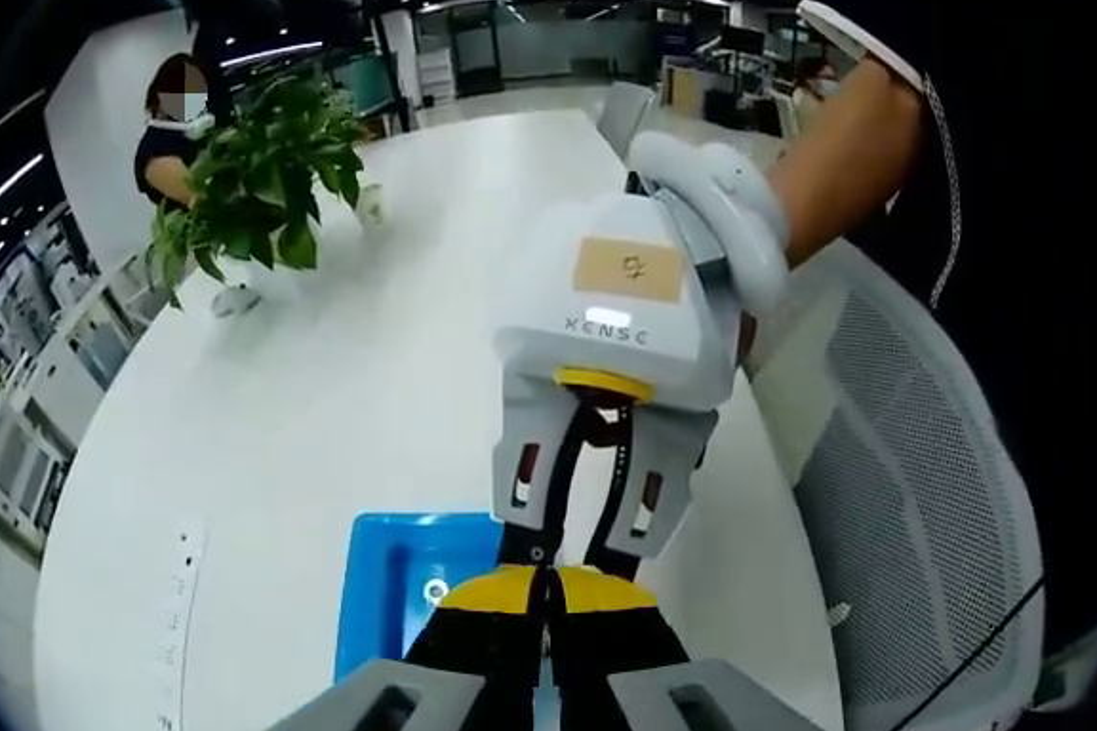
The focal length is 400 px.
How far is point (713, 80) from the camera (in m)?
3.413
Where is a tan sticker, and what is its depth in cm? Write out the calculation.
Location: (621, 269)
Endpoints: (577, 262), (681, 276)
Apparent size = sqrt((681 - 577)^2 + (276 - 262)^2) = 105 px
Physical size ≈ 2.4 cm
Depth = focal length * physical size / apparent size = 400 * 2.4 / 105 = 9.1 cm
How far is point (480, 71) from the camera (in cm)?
478.5
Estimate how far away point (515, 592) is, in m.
0.091
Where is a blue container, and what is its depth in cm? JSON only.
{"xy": [406, 556], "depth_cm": 27.9}
